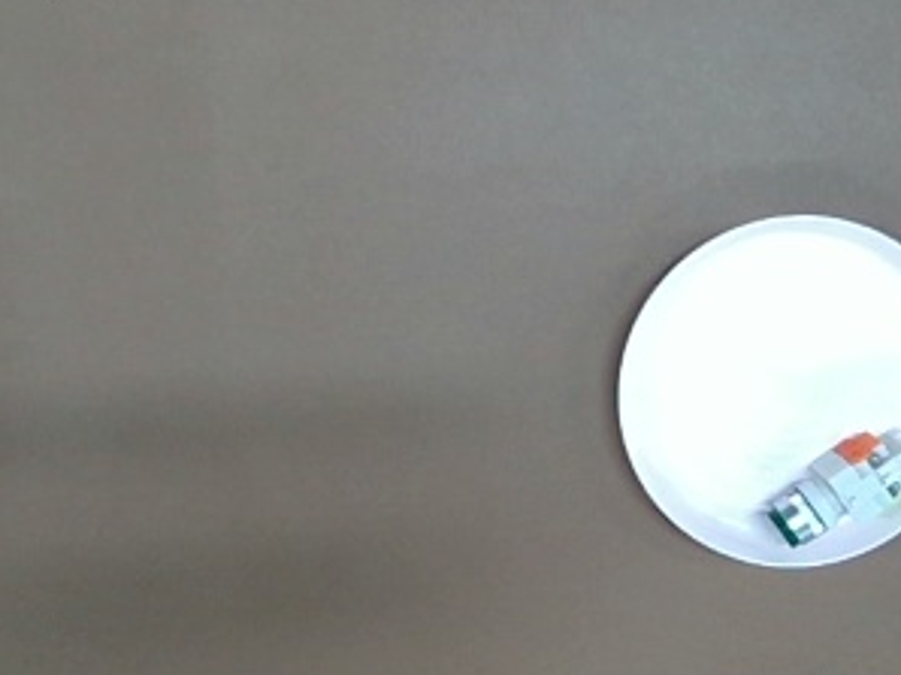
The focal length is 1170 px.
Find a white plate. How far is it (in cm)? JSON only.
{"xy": [760, 346], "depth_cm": 61.9}
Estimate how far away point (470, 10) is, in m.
0.606
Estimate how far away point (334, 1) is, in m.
0.609
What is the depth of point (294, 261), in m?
0.627
